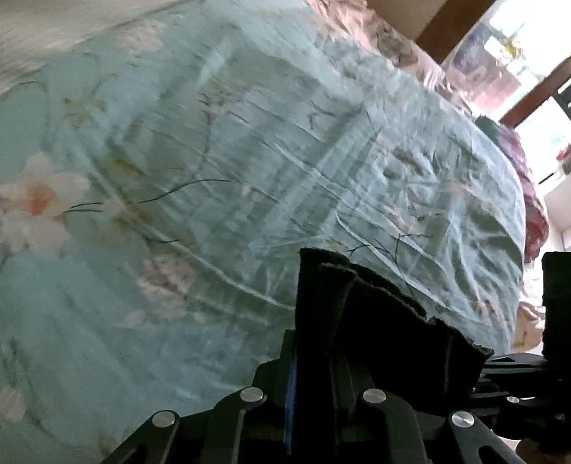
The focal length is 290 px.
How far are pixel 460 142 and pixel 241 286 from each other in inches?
19.05

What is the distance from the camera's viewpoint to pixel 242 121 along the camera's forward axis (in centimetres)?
31.3

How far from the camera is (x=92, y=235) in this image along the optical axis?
0.711 ft

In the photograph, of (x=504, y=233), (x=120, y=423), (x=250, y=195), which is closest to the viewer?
(x=120, y=423)

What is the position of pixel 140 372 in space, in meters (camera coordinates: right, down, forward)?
(-0.117, 0.105, 0.185)

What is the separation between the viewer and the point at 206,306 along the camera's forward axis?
8.96 inches

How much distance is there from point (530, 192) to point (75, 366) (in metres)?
1.611

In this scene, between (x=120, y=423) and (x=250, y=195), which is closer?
(x=120, y=423)

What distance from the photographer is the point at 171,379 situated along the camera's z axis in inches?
7.54

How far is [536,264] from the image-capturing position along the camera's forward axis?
1115 millimetres

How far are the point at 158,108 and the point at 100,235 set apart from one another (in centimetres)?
15.7

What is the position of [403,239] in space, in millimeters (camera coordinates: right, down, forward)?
(134, 7, 307)

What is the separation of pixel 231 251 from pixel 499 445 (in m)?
0.236

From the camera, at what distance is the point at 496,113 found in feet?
6.085

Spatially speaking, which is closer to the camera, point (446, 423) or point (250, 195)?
point (446, 423)

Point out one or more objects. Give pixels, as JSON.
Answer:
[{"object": "dark pants", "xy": [393, 329]}]

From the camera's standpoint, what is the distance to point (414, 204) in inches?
13.41

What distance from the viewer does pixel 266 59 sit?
37.6cm
